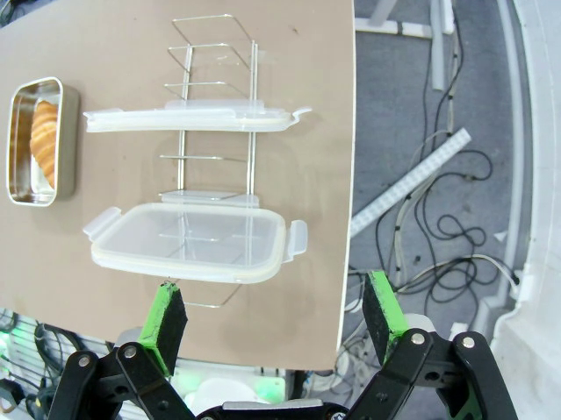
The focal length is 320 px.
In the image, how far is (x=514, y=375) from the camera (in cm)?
96.5

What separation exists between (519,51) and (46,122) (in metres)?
1.738

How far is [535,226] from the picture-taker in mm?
1082

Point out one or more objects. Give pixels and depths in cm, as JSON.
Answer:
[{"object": "container", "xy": [17, 140], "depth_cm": 37.7}]

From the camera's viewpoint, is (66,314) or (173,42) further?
(66,314)

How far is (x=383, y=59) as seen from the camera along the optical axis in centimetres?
117.3

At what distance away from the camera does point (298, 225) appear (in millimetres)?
385

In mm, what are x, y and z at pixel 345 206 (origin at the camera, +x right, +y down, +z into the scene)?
(79, -4, 383)

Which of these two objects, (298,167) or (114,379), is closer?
(114,379)

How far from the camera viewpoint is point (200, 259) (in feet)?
0.873

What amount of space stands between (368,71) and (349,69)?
0.957 m

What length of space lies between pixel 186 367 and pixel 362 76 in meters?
1.181

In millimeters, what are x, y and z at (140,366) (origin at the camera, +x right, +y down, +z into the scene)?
(-41, 46, 81)

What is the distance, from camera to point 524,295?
1099mm

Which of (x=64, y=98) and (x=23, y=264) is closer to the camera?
(x=64, y=98)

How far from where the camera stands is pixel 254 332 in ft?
1.367

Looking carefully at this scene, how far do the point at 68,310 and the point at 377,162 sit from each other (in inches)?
45.29

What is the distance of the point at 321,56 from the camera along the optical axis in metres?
0.362
